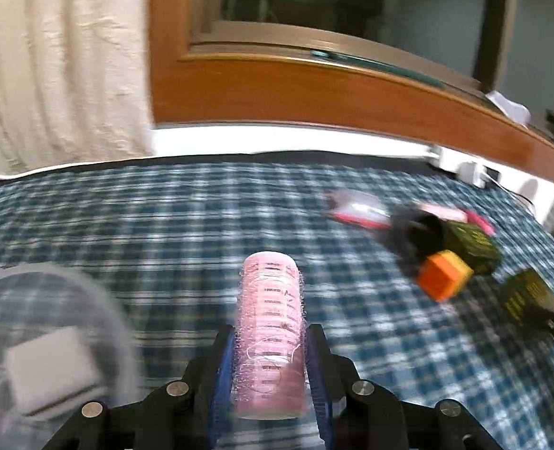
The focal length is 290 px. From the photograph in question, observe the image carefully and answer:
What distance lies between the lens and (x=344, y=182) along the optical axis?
16.43 inches

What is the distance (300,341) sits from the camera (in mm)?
105

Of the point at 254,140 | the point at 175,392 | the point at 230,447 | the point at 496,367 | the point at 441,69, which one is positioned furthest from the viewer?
the point at 441,69

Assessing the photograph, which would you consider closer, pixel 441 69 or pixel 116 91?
pixel 116 91

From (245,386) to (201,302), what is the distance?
131 mm

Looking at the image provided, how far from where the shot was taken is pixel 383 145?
1.657 ft

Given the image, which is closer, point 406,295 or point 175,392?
point 175,392

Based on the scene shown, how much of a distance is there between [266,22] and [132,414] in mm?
593

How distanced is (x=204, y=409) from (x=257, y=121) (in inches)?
17.25

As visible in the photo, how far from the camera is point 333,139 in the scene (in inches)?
19.08

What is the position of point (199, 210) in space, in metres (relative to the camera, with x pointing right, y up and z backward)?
(-0.087, 0.017, -0.320)

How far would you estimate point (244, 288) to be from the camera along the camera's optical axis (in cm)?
12.2

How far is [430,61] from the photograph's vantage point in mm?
522

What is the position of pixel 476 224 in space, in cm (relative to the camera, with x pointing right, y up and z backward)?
(26.6, 0.8, -32.6)

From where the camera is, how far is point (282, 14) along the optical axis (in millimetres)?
463

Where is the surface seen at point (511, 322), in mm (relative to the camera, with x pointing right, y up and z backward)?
(246, -92, -219)

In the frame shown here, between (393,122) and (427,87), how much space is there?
99 mm

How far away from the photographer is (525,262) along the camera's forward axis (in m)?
0.310

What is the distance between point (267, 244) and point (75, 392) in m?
0.209

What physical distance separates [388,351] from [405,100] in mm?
436

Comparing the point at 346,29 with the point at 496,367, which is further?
the point at 346,29

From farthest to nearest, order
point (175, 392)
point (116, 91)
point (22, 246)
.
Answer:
point (116, 91)
point (22, 246)
point (175, 392)

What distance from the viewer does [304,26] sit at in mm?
479
